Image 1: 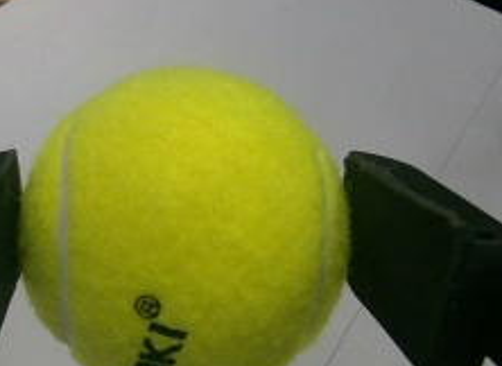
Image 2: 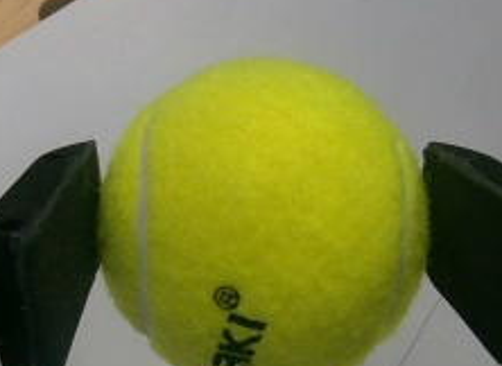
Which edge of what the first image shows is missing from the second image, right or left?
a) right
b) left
a) right
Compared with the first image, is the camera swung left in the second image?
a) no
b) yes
b) yes
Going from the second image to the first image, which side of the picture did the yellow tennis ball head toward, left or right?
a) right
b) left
b) left
